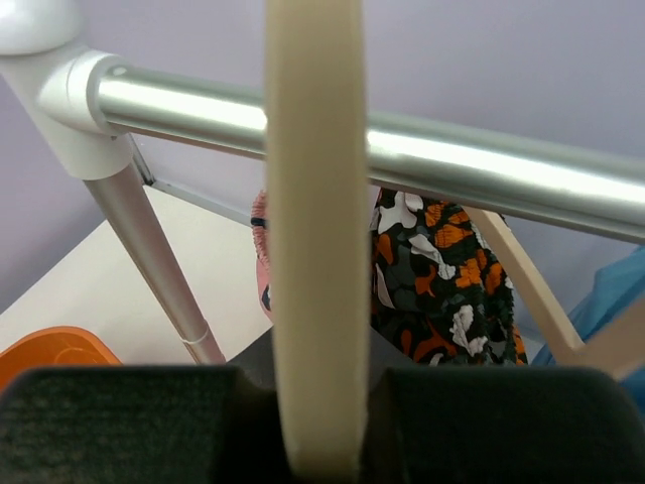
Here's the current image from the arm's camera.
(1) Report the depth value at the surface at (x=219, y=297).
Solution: 0.669 m
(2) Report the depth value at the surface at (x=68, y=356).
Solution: 0.490 m
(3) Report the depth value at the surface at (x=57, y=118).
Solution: 0.119 m
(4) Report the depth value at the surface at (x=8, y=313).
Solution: 0.651 m
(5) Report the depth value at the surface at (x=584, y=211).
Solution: 0.091 m
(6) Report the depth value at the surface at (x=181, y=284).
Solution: 0.224 m
